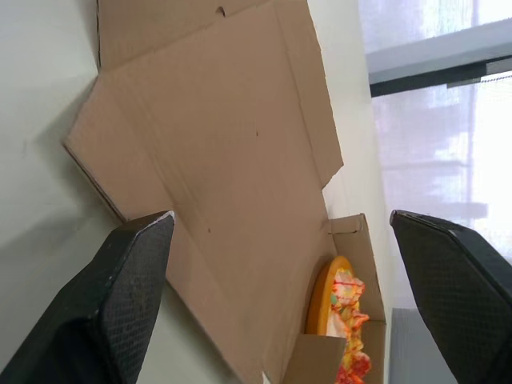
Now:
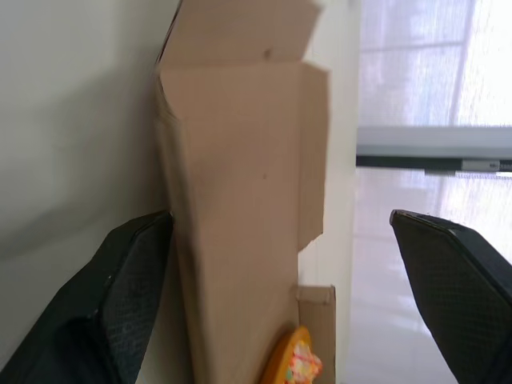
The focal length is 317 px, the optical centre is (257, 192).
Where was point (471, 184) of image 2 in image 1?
[501, 87]
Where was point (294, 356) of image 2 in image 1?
[336, 283]
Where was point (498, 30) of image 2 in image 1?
out of view
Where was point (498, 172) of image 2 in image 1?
out of view
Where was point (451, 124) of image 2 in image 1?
[469, 25]
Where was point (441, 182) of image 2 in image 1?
[466, 92]
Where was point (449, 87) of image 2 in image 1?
out of view
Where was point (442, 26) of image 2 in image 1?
out of view
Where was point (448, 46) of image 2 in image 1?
out of view
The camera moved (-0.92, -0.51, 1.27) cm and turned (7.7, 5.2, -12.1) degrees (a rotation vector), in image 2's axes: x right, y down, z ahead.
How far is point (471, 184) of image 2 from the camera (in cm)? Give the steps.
Match in image 1: (501, 87)
Lens distortion: small
Without the rotation = (501, 87) rotated by (-7.7, -5.2, 12.1) degrees = (464, 183)
Shift in x = 464 - 471 = -7 px, too small to triangulate
Depth ≈ 83.0 cm
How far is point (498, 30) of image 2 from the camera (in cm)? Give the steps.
Match in image 1: out of view, so can't triangulate
Depth ≈ 71.3 cm
